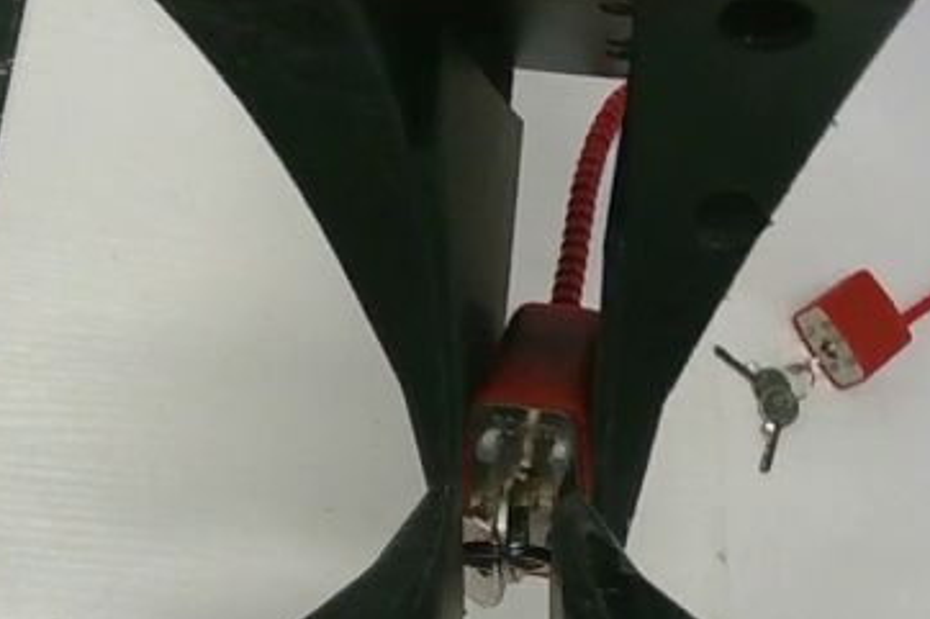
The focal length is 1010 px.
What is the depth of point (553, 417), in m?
0.144
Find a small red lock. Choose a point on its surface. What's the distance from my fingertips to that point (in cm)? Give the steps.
Where the fingertips would meet: at (508, 520), depth ≈ 14.9 cm
Small red lock: at (854, 330), depth ≈ 36.0 cm
Ahead = object depth - fingertip depth = 36.0 - 14.9 = 21.1 cm
Right of the fingertips ≈ 12.3 cm
Down from the fingertips ≈ -4.2 cm
Straight-line distance = √(ahead² + right² + down²) = √(21.1² + 12.3² + (-4.2)²) = 24.8 cm
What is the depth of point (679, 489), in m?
0.338
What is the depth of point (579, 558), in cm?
11.3
